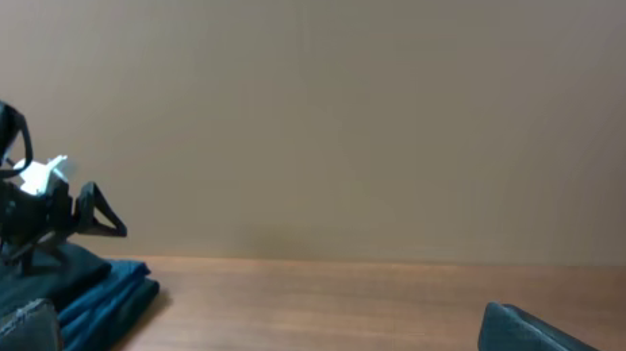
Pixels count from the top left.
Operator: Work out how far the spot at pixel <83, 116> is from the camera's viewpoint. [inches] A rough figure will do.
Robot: 32 inches
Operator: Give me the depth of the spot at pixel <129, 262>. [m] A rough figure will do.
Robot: 0.76 meters
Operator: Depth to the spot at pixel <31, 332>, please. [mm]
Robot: 80 millimeters
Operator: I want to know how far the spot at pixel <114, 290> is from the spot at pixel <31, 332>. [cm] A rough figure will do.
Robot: 70 centimeters
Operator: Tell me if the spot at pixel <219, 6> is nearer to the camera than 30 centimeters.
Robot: no
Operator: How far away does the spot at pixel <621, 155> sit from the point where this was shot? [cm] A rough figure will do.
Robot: 61 centimeters
